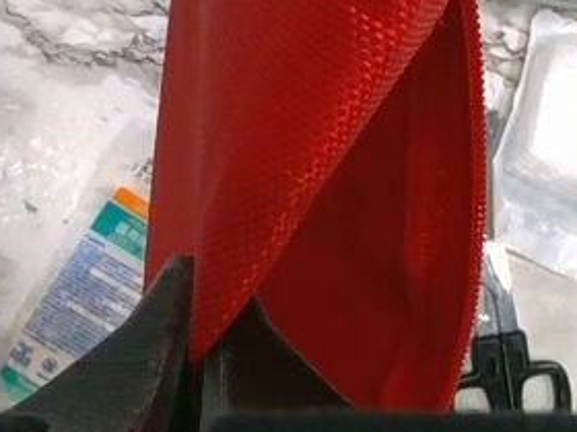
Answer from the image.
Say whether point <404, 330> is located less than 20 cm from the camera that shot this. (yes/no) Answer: yes
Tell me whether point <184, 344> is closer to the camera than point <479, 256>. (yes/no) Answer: yes
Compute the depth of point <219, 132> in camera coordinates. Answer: 11.1 cm from the camera.
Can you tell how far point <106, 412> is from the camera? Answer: Maybe 8.0 cm.
